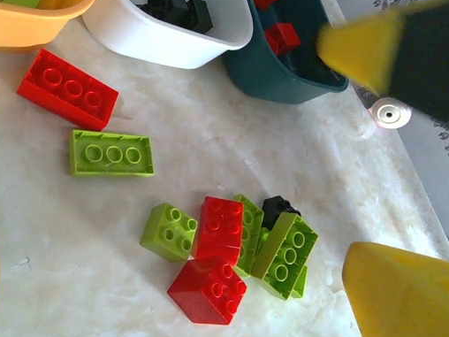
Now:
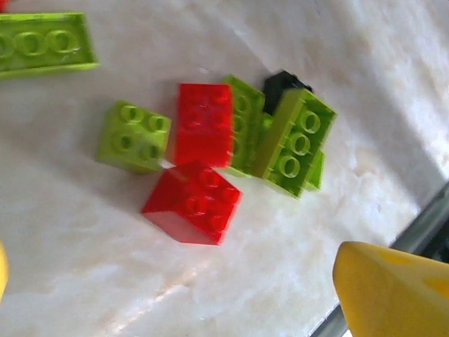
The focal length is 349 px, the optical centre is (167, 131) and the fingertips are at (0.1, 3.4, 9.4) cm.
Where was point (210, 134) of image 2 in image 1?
[226, 238]
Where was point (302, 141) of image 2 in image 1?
[292, 253]
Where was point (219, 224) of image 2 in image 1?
[232, 308]
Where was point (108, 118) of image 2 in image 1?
[154, 214]
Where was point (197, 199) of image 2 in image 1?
[217, 284]
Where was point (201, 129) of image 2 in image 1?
[219, 233]
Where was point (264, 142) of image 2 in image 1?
[262, 251]
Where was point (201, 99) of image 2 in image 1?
[221, 210]
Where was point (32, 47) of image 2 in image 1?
[114, 156]
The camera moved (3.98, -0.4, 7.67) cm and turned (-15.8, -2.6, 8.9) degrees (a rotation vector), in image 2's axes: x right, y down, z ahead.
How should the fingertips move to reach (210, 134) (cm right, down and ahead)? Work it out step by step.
In image 1: (226, 238)
Lens distortion: small
With the camera's turn undone = (226, 238) rotated by (15.8, 2.6, -8.9) degrees = (248, 128)
Shift in x = 248 - 210 = 38 px
Pixels from centre = 248 - 167 = 81 px
Depth = (focal length × move right - pixels from centre × move ahead) / shift = (349 × 3.98 - 81 × 7.67) / 38 = (1389.02 - 621.27) / 38 = 767.75 / 38 = 20.2 cm
Right of the camera = (x - centre x) × depth / focal length = (210 - 167) × 20.2 / 349 = 2.5 cm
Down from the camera = (y - centre y) × depth / focal length = (134 - 131) × 20.2 / 349 = 0.2 cm
From the fingertips = (right, down, depth) - fingertips = (2.5, 0.2, 20.2) - (0.1, 3.4, 9.4) = (2.4, -3.2, 10.8) cm
Is that point where the fingertips would close? no
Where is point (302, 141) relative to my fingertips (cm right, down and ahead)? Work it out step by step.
In image 1: (292, 253)
Lens distortion: small, but there's too little parallax to triangulate reliably
Depth by eye ≈ 22.3 cm
Right of the camera = (x - centre x) × depth / focal length = (302 - 167) × 22.3 / 349 = 8.6 cm
Down from the camera = (y - centre y) × depth / focal length = (141 - 131) × 22.3 / 349 = 0.6 cm
From the fingertips = (right, down, depth) - fingertips = (8.6, 0.6, 22.3) - (0.1, 3.4, 9.4) = (8.5, -2.8, 12.9) cm
Is that point where the fingertips would close? no
